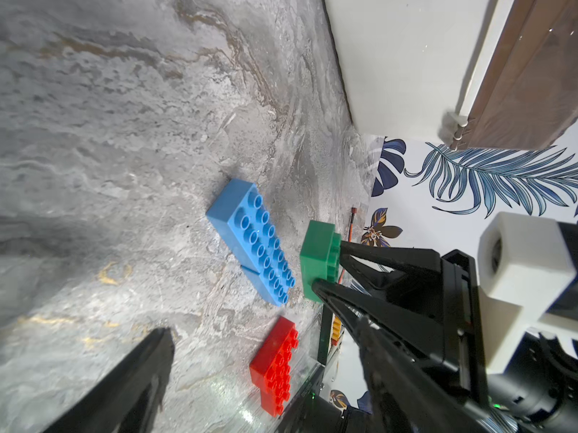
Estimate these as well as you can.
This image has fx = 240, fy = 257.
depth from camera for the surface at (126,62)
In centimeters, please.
It's 9.0 centimeters away.
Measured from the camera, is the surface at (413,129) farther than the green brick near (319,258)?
Yep.
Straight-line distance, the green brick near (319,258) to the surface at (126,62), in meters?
Looks like 0.164 meters.
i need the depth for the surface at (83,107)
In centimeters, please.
It's 8.1 centimeters away.
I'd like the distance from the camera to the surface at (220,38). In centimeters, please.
The surface at (220,38) sits about 12.7 centimeters away.
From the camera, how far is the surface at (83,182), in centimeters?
Close to 8.7 centimeters.
